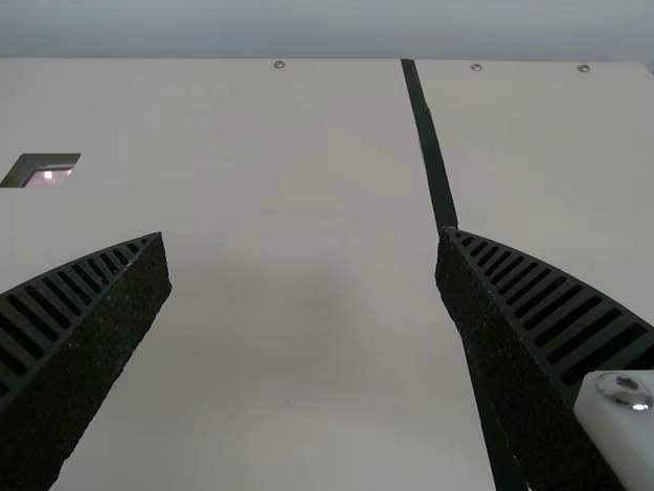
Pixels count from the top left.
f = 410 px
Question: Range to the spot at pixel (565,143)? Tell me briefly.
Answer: I'd say 430 millimetres.

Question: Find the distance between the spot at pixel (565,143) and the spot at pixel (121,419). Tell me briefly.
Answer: Around 472 millimetres, point to point.

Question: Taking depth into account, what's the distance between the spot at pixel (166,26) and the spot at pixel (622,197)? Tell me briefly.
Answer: It comes to 586 millimetres.

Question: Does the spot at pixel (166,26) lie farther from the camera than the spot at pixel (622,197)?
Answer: Yep.

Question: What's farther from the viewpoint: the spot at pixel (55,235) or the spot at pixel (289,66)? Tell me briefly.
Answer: Farther: the spot at pixel (289,66)

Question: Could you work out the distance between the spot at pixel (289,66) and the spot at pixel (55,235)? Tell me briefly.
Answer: Estimated: 340 millimetres.

